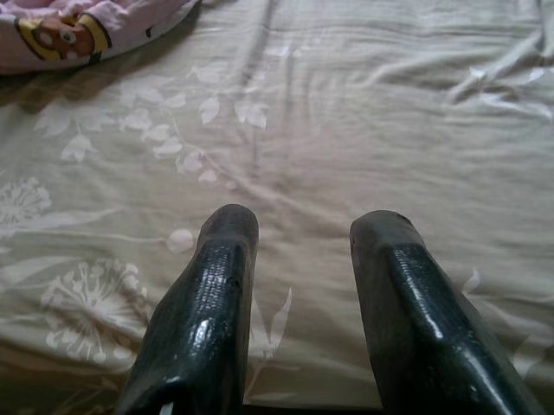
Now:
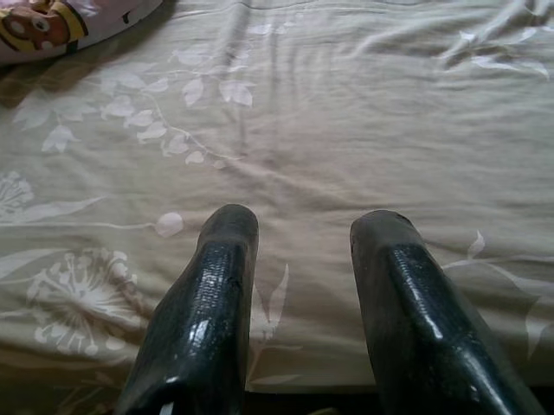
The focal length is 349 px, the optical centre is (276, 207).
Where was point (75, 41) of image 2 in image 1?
[99, 53]
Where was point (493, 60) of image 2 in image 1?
[500, 98]
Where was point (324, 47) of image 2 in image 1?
[338, 74]
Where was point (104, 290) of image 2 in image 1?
[114, 300]
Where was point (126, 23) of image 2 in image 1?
[149, 37]
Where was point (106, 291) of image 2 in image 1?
[117, 302]
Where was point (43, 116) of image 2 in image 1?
[64, 124]
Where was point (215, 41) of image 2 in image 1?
[233, 60]
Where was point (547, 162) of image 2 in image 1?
[544, 204]
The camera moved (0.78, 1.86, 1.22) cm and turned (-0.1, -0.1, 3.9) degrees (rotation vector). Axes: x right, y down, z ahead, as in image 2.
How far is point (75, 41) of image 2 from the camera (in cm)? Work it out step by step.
In image 1: (99, 53)
Lens distortion: small
With the camera's turn undone = (99, 53) rotated by (0.1, 0.1, -3.9) degrees = (90, 65)
Parallax in y = 65 - 41 = 24 px
Pixels from centre = 65 - 207 = -142 px
Depth = (focal length · move down - pixels from centre · move ahead) / parallax = (349 · 1.86 - (-142) · 1.22) / 24 = (649.14 - (-173.24)) / 24 = 822.38 / 24 = 34.3 cm
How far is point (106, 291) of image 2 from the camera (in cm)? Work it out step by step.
In image 1: (117, 302)
Lens distortion: small
With the camera's turn undone = (117, 302) rotated by (0.1, 0.1, -3.9) degrees = (125, 312)
Parallax in y = 312 - 291 = 21 px
Pixels from centre = 312 - 207 = 105 px
Depth = (focal length · move down - pixels from centre · move ahead) / parallax = (349 · 1.86 - 105 · 1.22) / 21 = (649.14 - 128.1) / 21 = 521.04 / 21 = 24.8 cm
